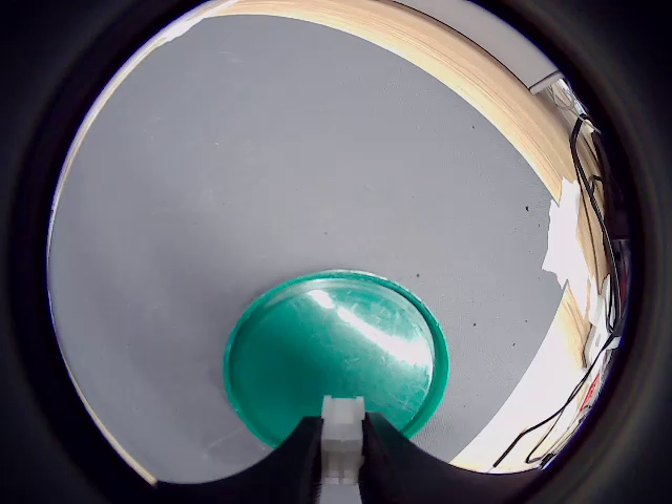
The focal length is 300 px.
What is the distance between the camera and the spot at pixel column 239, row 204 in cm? 10.4 cm.
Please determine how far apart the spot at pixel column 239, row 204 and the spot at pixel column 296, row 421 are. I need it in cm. 8.8 cm.
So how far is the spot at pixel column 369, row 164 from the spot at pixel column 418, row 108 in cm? 4.0 cm.
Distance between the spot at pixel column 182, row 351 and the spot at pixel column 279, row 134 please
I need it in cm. 9.7 cm.
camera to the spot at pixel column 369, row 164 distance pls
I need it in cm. 10.8 cm.
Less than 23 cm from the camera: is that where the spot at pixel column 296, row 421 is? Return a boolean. True
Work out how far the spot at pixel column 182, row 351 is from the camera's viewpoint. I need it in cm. 10.0 cm.
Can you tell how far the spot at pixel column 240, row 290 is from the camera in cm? 10.3 cm.
